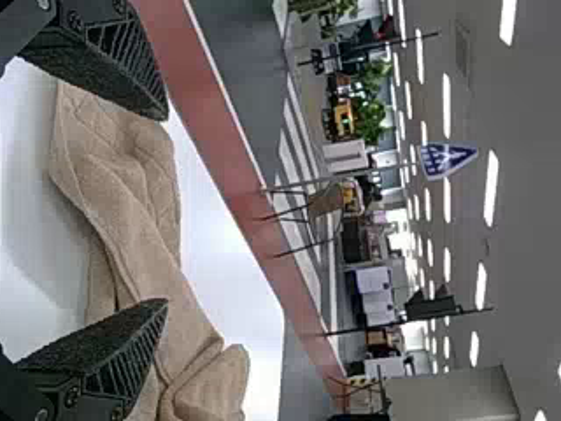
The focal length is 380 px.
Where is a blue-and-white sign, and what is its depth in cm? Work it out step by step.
Location: (449, 160)
Opposite edges: (421, 161), (468, 161)
Size in the image = 468 - 421 = 47 px
Physical size ≈ 40.0 cm
Distance from the camera = focal length * physical size / size in the image = 380 * 40.0 / 47 = 323.4 cm
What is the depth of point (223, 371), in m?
0.470
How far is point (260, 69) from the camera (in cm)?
453.9
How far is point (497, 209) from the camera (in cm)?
519.0
